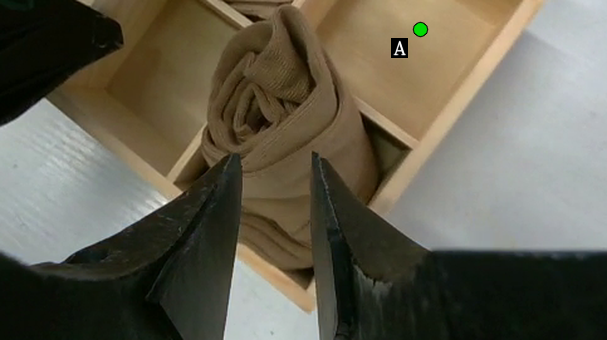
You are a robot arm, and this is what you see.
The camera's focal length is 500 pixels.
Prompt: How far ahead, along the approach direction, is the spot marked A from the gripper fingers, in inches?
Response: 4.3 in

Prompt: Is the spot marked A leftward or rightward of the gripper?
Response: Right

